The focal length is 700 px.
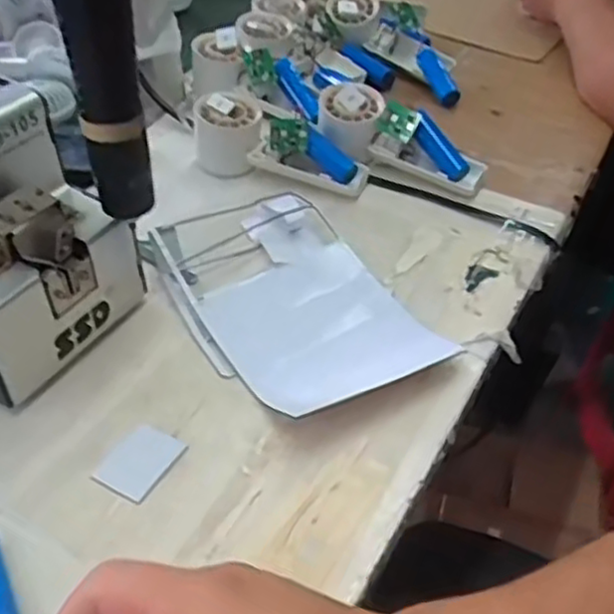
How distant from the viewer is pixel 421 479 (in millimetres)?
403

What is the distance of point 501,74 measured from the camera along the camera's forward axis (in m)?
0.763

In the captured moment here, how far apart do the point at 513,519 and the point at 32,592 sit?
0.703 metres

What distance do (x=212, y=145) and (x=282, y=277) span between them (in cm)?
16.0

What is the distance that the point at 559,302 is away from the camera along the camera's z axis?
4.913 feet

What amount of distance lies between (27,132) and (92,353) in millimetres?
149

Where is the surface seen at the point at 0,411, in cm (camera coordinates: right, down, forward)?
(-19.3, 6.6, 45.0)

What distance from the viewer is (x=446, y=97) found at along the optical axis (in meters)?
0.718

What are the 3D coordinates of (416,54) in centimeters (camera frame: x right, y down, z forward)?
(11.8, -27.0, 75.4)

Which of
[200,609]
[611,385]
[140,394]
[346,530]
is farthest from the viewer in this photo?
[611,385]

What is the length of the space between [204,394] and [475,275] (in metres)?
0.226

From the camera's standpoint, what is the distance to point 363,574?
361mm

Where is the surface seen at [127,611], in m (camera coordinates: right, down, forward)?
(-0.063, 0.108, 0.247)

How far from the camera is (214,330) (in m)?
0.486

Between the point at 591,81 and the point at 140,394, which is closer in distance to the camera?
the point at 140,394

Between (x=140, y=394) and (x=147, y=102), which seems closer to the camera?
(x=140, y=394)

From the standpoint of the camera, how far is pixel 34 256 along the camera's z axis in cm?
42.1

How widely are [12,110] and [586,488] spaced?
0.832 metres

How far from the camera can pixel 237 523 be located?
384 millimetres

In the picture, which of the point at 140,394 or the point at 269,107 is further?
the point at 269,107

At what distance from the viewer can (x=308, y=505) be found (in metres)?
0.391

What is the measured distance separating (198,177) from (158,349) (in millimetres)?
207

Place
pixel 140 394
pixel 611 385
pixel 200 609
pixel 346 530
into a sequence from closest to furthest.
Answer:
pixel 200 609
pixel 346 530
pixel 140 394
pixel 611 385
